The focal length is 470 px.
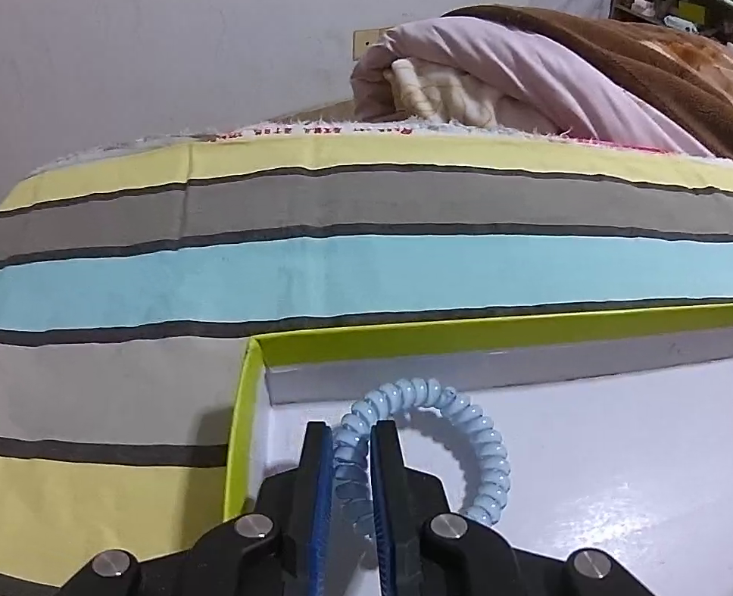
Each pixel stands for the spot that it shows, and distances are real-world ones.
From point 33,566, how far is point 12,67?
104.5 cm

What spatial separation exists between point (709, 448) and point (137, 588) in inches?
7.39

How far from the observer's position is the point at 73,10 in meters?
0.70

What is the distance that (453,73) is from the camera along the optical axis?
500 mm

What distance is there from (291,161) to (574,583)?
0.24 meters

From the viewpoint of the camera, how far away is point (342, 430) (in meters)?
0.13

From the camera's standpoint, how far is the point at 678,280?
0.20 meters

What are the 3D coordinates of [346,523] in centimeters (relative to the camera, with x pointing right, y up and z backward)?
(-0.5, -6.4, -12.2)

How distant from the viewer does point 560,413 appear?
0.15 m

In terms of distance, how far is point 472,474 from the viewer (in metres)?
0.13

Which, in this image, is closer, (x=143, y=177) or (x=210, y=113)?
(x=143, y=177)

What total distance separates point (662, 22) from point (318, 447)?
2.45 metres

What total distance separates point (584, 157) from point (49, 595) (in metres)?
0.35

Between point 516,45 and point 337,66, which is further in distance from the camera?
point 337,66

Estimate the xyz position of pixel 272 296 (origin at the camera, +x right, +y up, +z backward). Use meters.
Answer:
(-0.037, 0.001, -0.183)

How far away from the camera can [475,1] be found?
130.0 cm

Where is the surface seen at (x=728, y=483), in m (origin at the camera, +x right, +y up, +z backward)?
(0.138, -0.068, -0.126)

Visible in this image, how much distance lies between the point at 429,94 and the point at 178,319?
1.469 ft

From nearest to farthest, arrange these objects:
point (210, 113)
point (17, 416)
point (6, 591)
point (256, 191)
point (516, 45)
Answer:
point (6, 591)
point (17, 416)
point (256, 191)
point (516, 45)
point (210, 113)

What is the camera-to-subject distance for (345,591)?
0.11 meters

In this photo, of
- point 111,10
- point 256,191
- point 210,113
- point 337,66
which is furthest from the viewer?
point 337,66

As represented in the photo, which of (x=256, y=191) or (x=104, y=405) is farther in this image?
(x=256, y=191)

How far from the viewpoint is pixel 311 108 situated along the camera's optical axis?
1246mm
